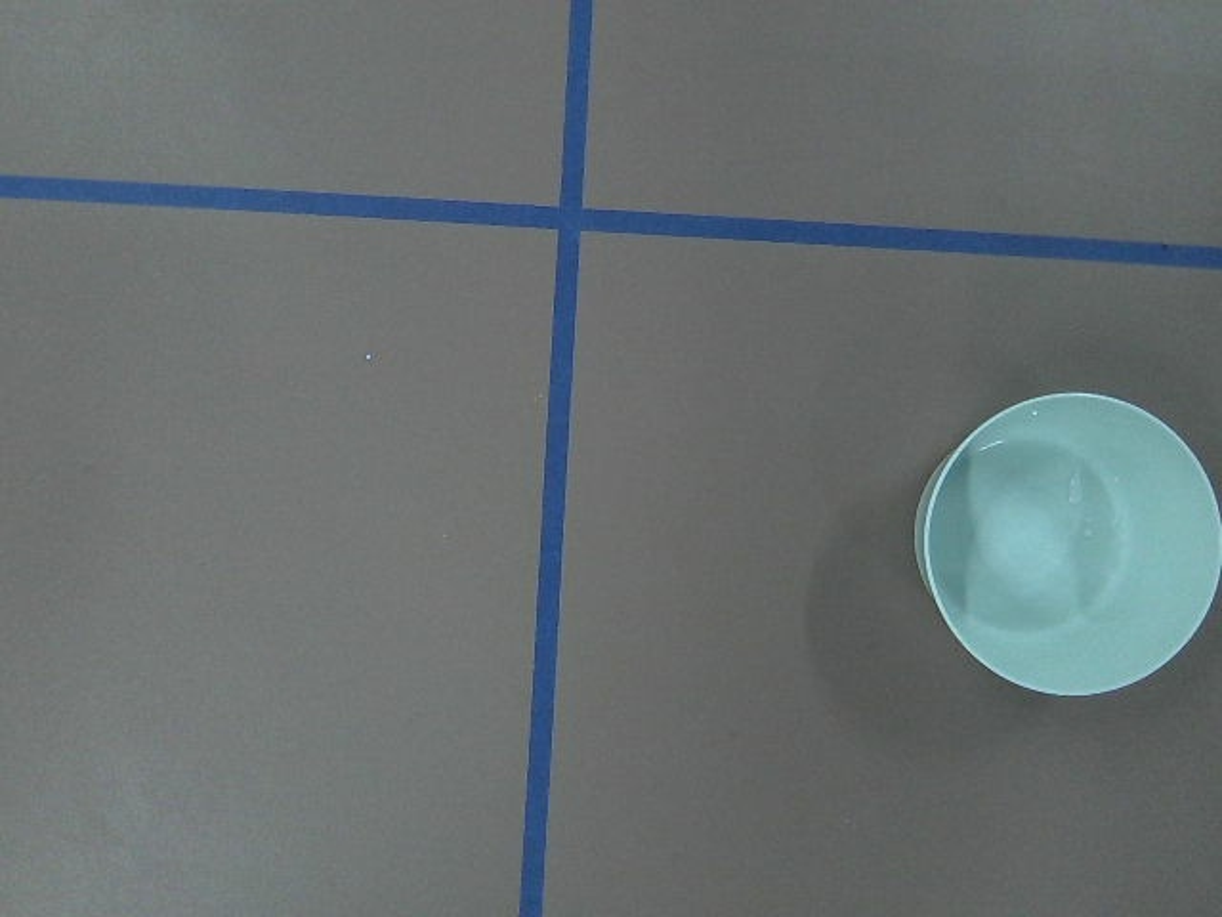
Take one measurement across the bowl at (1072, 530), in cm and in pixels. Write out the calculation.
Actual size ≈ 12.1 cm
Edge pixels: (969, 648), (1178, 438)
Size in pixels = √((1178 − 969)² + (648 − 438)²) = 296 px
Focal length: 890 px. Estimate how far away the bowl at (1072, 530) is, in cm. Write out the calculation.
Depth = focal length × actual size / size in pixels = 890 × 12.1 / 296 = 36.4 cm
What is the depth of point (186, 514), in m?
0.395
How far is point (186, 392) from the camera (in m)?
0.396
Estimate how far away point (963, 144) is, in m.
0.397
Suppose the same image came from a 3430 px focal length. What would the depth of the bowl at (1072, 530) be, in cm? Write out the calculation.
Depth = focal length × actual size / size in pixels = 3430 × 12.1 / 296 = 140.2 cm
